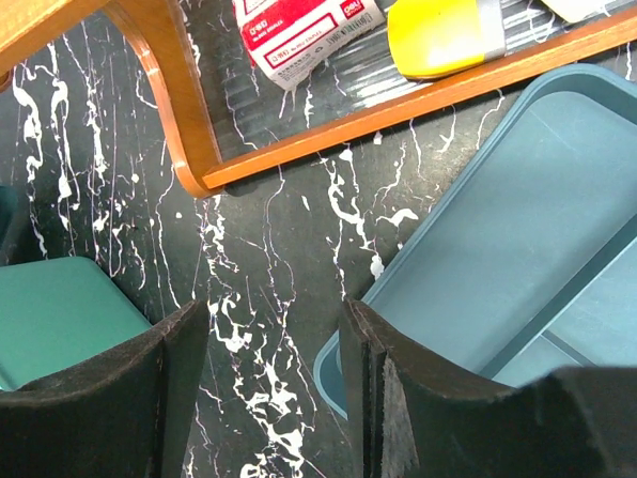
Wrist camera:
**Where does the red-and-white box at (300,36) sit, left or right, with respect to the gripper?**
Right.

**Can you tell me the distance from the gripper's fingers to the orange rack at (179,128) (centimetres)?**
Approx. 15.4 cm.

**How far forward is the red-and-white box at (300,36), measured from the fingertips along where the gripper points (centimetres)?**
Approx. 14.7 cm.

